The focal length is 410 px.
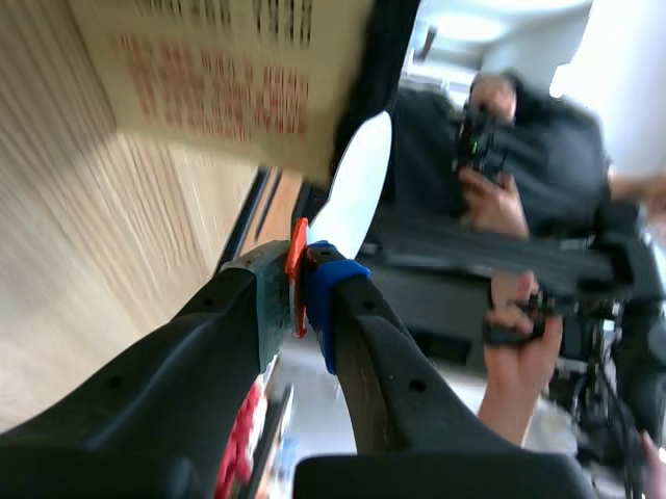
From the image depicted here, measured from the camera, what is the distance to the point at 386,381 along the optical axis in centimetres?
6.5

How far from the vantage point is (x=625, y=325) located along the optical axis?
776 mm

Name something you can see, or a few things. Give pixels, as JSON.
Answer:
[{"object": "white paddle", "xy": [352, 182]}, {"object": "person", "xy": [521, 147]}]

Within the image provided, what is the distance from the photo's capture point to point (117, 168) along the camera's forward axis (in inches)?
7.68

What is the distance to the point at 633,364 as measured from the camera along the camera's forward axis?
73.6cm

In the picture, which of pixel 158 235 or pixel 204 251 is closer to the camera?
pixel 158 235

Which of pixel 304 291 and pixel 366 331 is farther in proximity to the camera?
pixel 304 291

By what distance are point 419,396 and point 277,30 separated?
11.7 cm

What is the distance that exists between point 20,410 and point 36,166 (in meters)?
0.105

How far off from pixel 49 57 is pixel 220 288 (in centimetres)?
11.8

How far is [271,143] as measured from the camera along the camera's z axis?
6.54 inches

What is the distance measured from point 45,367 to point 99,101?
121 millimetres

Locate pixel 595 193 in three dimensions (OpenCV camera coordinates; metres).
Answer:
(0.616, -0.127, 0.968)

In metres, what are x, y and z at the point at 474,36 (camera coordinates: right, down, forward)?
(0.927, -1.446, 2.773)

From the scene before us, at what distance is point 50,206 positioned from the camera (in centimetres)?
16.1

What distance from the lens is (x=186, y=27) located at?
135 millimetres

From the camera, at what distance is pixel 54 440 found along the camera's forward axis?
1.99 inches

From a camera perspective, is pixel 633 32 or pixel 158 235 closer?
pixel 158 235
